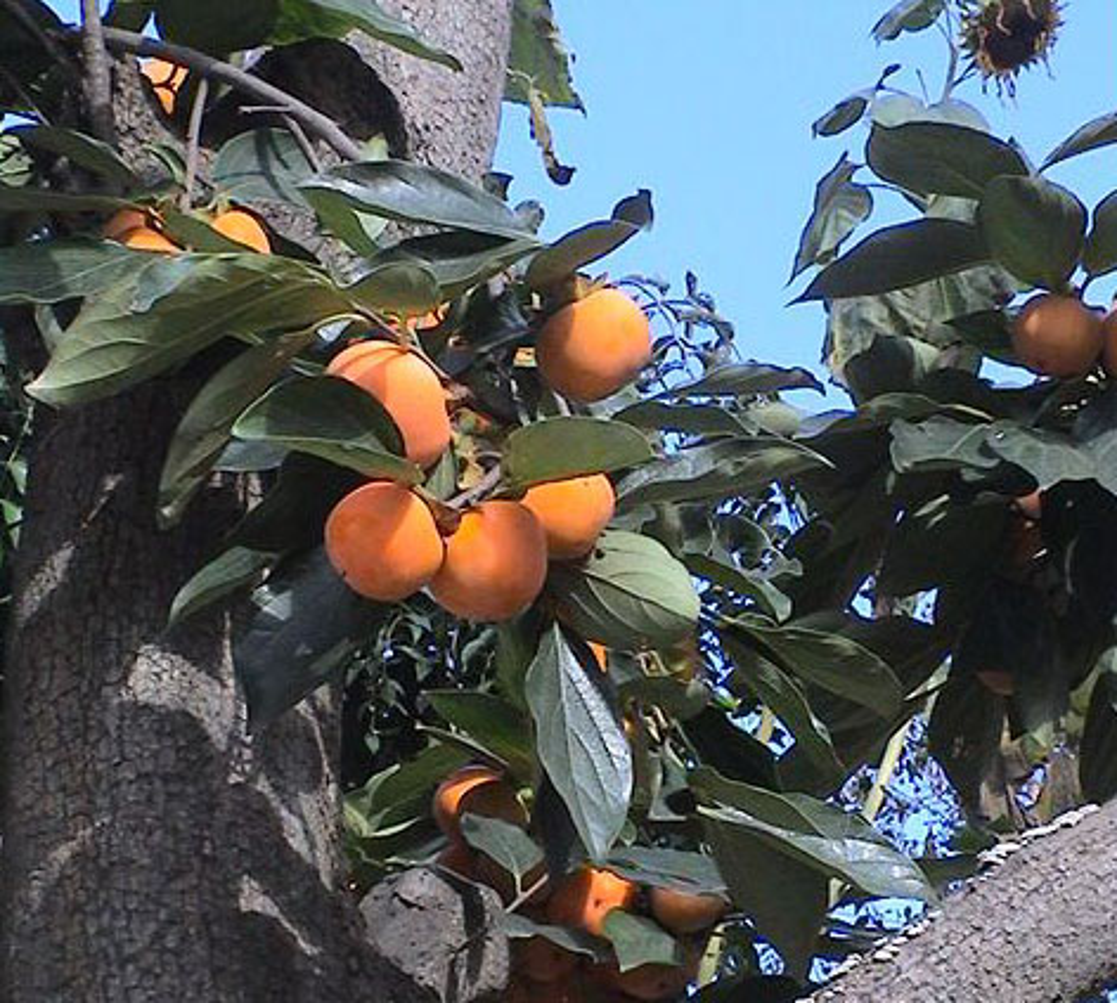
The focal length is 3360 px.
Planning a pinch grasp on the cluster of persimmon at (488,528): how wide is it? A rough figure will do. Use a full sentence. The estimated width of the cluster of persimmon at (488,528) is 0.2 m.
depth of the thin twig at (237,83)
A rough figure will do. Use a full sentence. The scene depth at the thin twig at (237,83) is 2.1 m.
